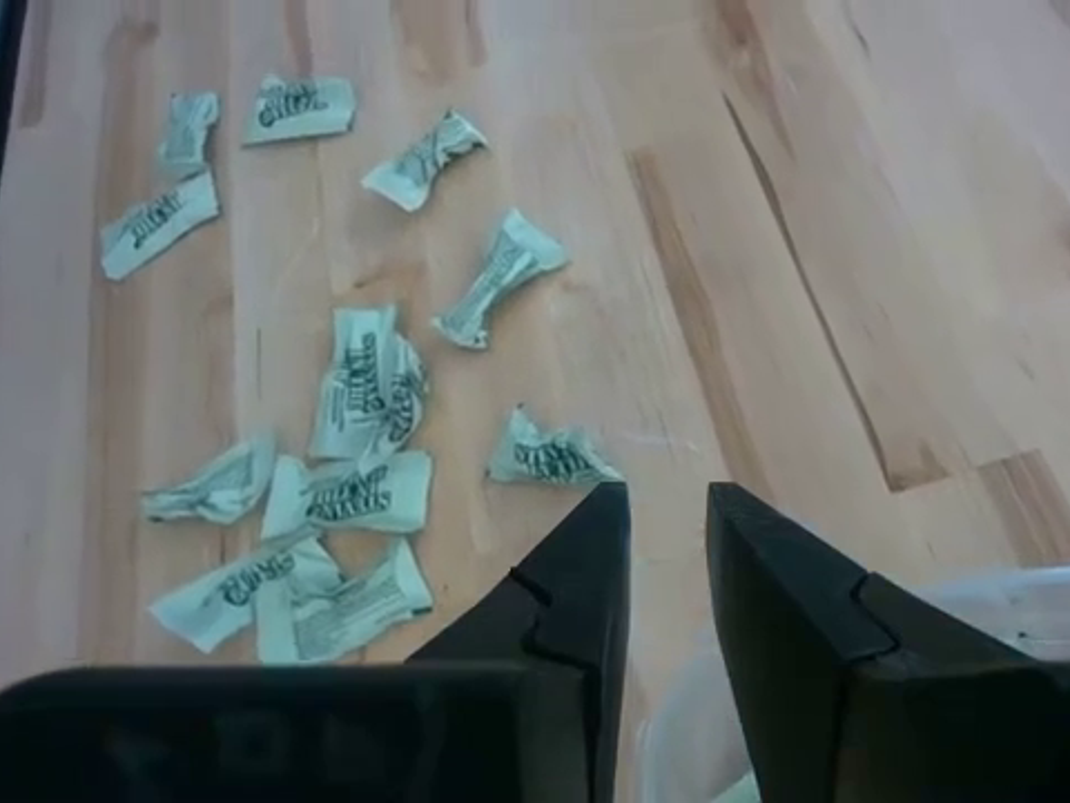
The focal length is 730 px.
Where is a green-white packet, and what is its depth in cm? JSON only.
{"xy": [402, 179], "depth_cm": 29.4}
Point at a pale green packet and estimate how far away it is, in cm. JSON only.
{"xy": [524, 255], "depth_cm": 26.7}
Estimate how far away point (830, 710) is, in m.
0.07
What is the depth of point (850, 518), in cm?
21.3
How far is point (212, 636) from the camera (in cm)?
22.7
